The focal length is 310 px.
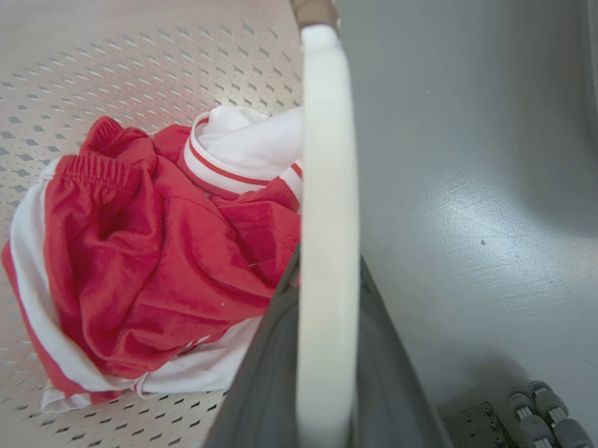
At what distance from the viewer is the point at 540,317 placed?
0.965 feet

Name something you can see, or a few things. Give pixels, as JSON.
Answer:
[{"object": "basket floor", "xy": [2, 112]}]

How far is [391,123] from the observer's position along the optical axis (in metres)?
0.344

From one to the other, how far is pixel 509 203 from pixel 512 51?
157mm

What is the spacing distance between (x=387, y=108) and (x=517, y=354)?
0.299 metres

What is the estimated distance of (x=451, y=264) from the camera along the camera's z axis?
32.4 cm

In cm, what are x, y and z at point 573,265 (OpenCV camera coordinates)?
(27.3, 4.1, 28.4)

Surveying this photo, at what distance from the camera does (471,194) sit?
12.39 inches

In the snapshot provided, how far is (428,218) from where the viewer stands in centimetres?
33.2

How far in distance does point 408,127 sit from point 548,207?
6.47 inches

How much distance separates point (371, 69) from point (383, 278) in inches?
9.61

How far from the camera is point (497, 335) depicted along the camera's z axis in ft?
1.008

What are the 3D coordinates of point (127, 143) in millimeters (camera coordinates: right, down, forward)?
(-121, -57, 220)

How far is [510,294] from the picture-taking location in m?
0.304

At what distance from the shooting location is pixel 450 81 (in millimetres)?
320
